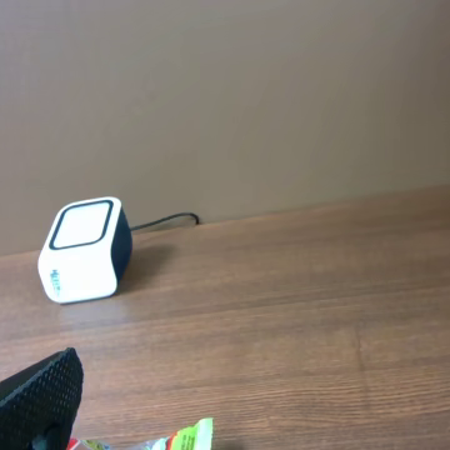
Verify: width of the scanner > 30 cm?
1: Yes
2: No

2: No

